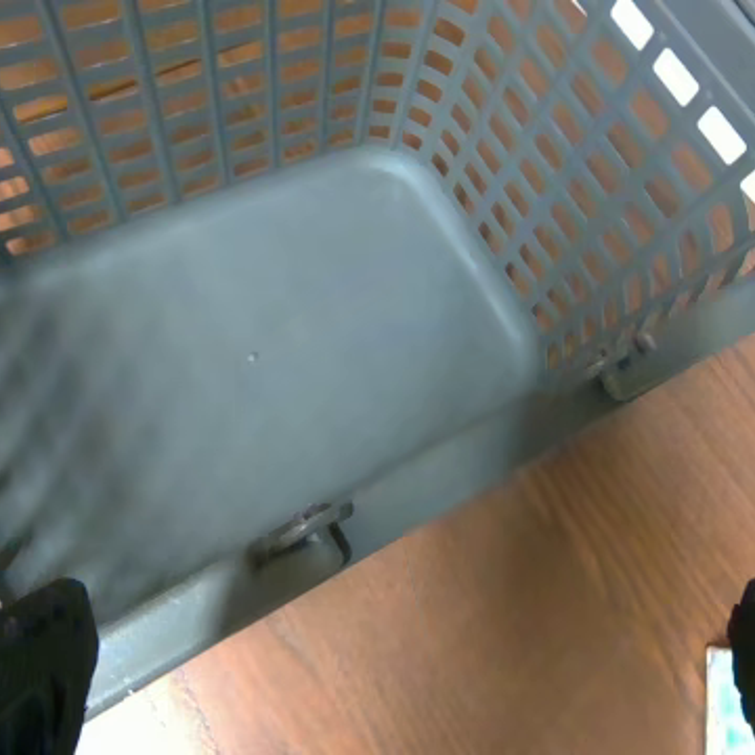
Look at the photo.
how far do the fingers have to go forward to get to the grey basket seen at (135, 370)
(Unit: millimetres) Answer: 317 millimetres
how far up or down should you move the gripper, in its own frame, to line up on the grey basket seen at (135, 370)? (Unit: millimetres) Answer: 112 millimetres down
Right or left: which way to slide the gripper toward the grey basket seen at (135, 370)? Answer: left
